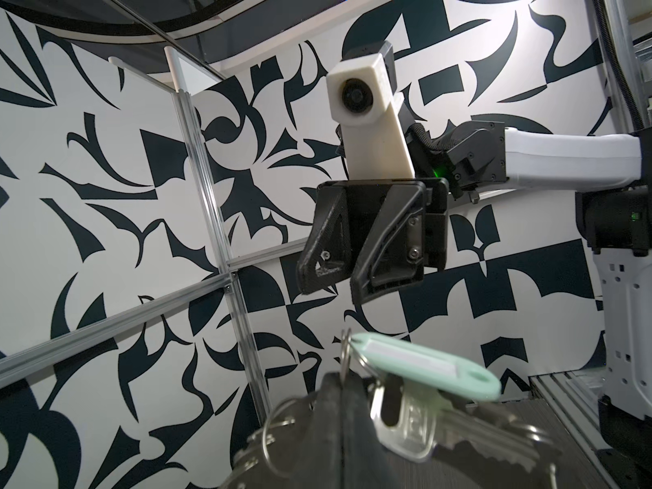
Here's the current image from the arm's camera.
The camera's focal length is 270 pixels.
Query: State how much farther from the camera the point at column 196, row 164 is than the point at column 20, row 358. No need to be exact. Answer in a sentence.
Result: It's 42 cm farther away.
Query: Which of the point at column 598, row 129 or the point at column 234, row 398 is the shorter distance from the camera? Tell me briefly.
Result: Closer: the point at column 598, row 129
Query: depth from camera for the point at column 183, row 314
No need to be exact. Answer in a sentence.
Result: It's roughly 68 cm from the lens.
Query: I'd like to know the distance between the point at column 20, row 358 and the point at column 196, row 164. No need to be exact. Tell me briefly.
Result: Roughly 56 cm in a straight line.
